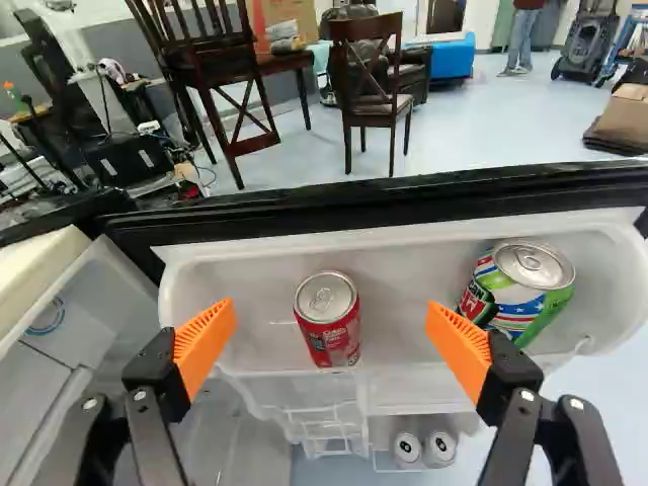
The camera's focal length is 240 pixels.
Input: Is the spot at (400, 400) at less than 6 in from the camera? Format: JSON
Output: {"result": false}
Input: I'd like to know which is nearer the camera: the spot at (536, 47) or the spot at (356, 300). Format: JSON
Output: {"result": "spot at (356, 300)"}
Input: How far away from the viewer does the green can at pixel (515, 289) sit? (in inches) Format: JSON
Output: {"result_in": 6.8}
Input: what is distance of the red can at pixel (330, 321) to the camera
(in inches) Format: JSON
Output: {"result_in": 7.3}
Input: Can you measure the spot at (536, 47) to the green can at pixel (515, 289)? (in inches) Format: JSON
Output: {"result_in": 306.4}
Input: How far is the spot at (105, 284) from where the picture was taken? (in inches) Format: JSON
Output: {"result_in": 8.9}
